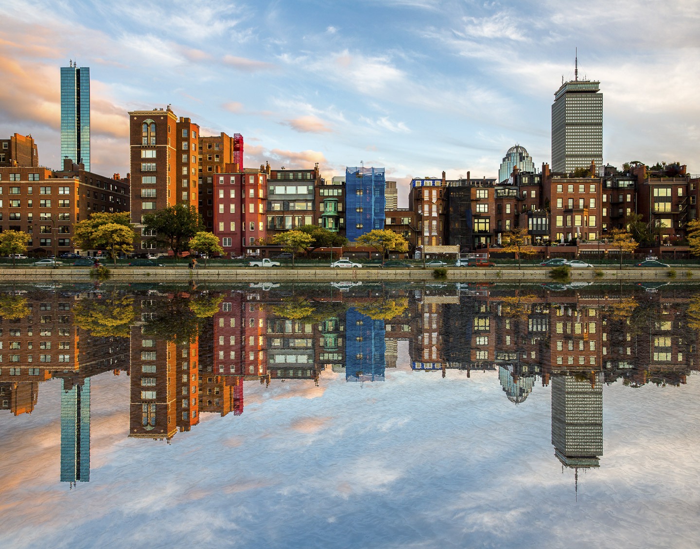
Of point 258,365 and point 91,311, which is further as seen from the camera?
point 91,311

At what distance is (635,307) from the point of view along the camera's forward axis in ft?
124

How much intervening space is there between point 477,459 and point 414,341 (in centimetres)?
1353

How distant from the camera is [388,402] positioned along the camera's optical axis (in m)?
14.3

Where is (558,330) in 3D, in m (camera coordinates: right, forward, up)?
(10.17, 25.95, -2.74)

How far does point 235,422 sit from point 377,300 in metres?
32.7

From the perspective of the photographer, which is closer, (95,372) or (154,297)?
(95,372)

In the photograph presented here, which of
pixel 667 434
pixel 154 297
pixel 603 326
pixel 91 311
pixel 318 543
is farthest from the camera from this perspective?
pixel 154 297

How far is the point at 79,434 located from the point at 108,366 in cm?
668

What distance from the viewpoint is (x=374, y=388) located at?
1580 centimetres

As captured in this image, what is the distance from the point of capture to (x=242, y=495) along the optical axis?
28.1 feet

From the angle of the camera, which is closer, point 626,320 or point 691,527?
point 691,527

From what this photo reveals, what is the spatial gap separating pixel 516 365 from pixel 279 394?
841cm

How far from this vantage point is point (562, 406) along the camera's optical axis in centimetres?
1350

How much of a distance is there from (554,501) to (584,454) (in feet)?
8.22

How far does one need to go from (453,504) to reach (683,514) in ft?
11.2

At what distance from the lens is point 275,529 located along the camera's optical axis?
7.55 m

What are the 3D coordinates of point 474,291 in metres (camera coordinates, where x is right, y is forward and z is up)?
(12.96, 55.25, -1.79)

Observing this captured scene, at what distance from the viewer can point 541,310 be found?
1393 inches

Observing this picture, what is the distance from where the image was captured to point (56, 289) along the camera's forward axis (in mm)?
57312

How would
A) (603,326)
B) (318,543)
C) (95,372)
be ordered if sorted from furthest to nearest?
1. (603,326)
2. (95,372)
3. (318,543)

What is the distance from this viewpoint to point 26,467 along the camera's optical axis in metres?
9.66

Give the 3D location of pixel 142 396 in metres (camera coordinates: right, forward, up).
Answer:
(-5.56, 14.26, -3.27)
